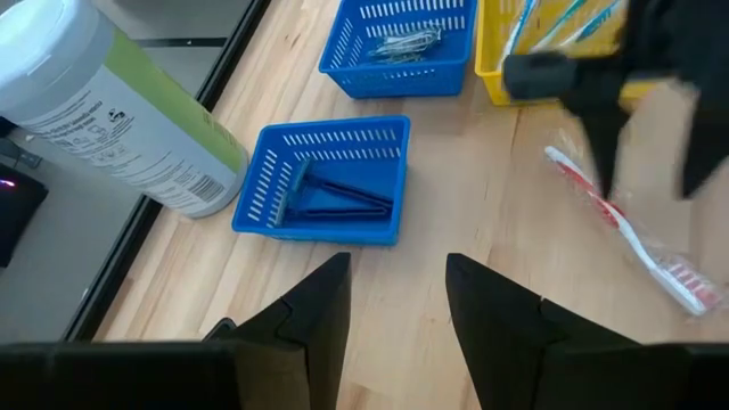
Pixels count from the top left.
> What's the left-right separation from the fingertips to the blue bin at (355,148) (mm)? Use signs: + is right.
-23
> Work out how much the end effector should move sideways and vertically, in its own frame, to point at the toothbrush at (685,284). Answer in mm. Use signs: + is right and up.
(211, -81)
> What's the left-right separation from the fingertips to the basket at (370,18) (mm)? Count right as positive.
-8
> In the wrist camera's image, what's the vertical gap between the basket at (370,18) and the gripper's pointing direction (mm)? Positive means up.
117
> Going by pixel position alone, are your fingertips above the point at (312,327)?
yes
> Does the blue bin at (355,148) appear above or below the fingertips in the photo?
above
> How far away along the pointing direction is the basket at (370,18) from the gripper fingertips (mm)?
380
